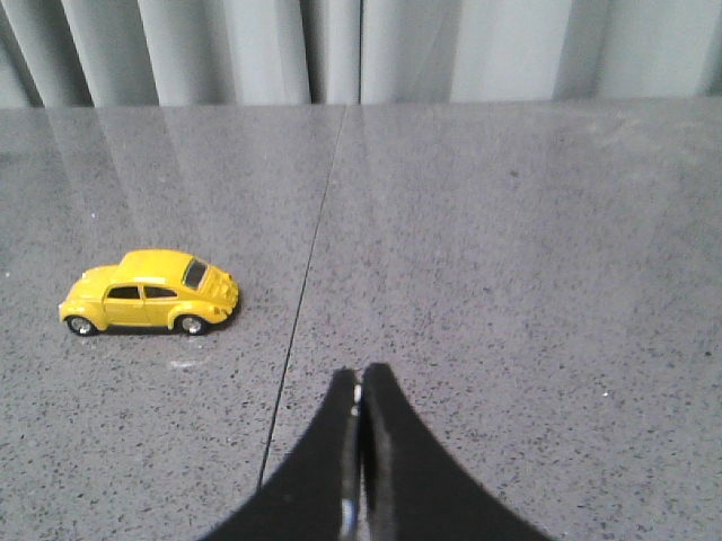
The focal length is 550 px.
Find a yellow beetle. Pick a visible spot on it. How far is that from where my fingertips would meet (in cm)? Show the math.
Where the fingertips would meet: pixel (371, 409), depth ≈ 11.7 cm
Yellow beetle: pixel (159, 287), depth ≈ 32.9 cm
Ahead = object depth − fingertip depth = 32.9 − 11.7 = 21.2 cm
Right of the fingertips ≈ -12.0 cm
Down from the fingertips ≈ -1.4 cm
Straight-line distance = √(ahead² + right² + down²) = √(21.2² + (-12.0)² + (-1.4)²) = 24.4 cm
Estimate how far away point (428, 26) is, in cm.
64.1
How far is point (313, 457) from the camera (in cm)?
8.0
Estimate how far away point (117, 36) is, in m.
0.66
